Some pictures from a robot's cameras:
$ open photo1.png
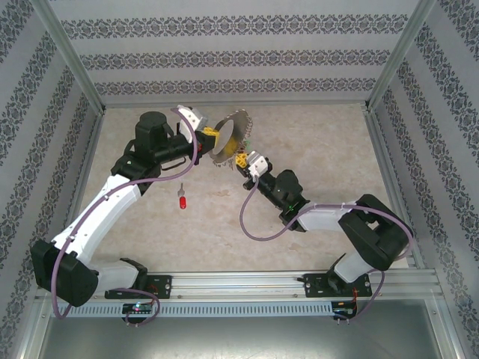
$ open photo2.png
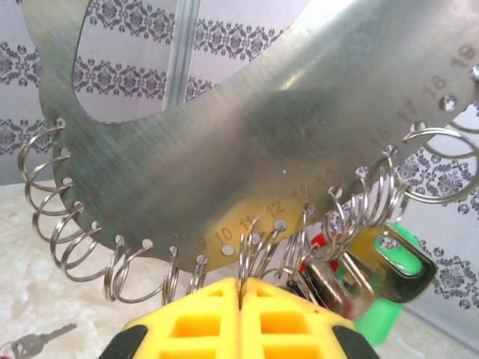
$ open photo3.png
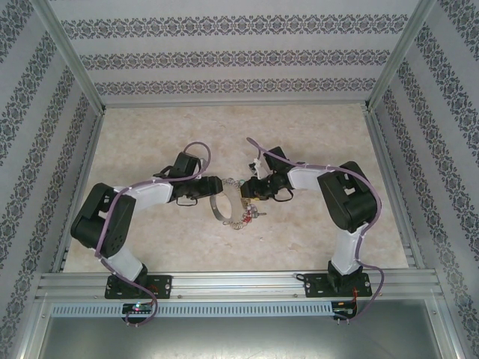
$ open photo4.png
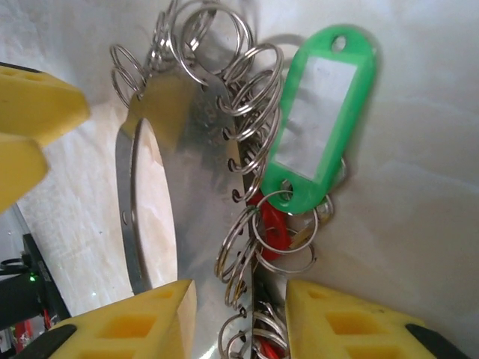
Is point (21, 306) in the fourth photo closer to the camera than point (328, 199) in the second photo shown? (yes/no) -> No.
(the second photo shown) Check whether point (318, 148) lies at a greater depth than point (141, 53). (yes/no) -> No.
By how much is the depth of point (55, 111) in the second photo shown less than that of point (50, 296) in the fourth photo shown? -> 288 millimeters.
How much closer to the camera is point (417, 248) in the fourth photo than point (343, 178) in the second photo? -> 25 millimeters.
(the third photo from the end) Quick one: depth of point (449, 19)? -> Around 78 millimeters.
